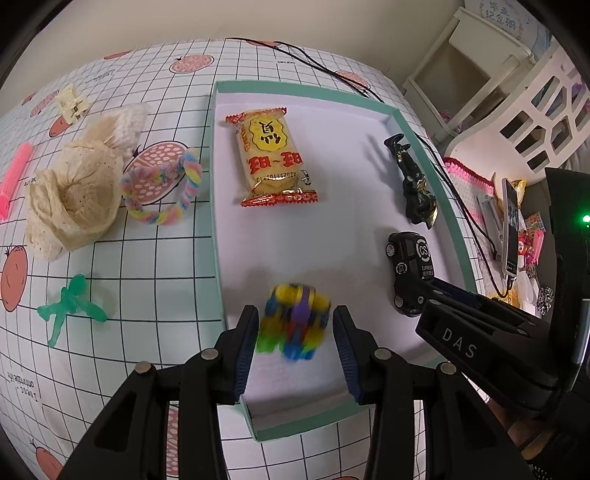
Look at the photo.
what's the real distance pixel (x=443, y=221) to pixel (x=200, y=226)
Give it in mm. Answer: ~240 millimeters
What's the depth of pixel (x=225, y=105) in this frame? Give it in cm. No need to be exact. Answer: ~19 centimeters
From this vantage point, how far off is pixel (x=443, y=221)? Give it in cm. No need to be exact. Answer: ~21 centimeters
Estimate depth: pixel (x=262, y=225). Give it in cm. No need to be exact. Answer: ~17 centimeters
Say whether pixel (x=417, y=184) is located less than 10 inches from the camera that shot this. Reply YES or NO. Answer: YES
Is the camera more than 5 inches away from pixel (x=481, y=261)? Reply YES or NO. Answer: YES
